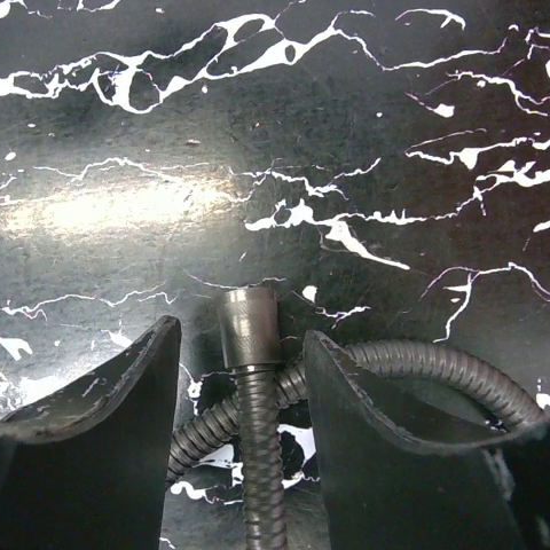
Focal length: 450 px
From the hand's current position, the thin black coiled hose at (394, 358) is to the right.
